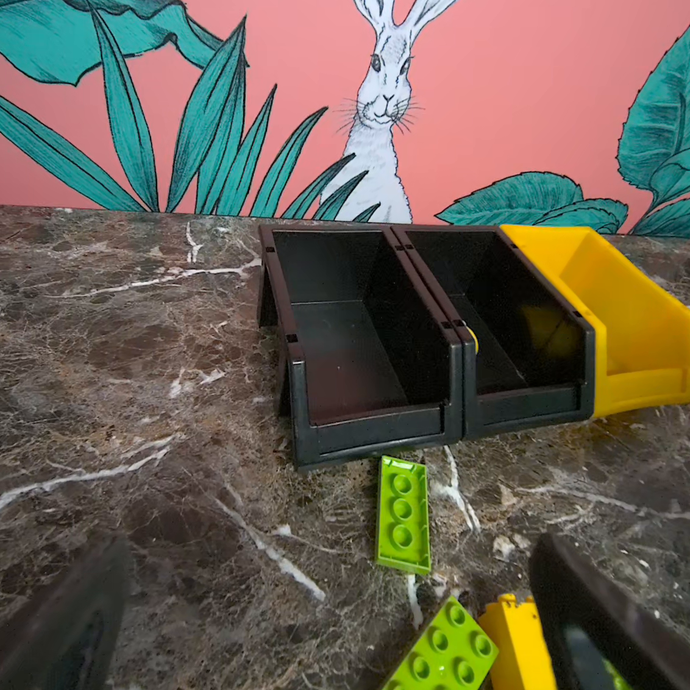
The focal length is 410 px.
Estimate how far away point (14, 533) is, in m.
0.230
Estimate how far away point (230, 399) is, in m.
0.314
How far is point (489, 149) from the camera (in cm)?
54.6
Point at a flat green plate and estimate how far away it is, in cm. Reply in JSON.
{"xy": [402, 515], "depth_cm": 26.5}
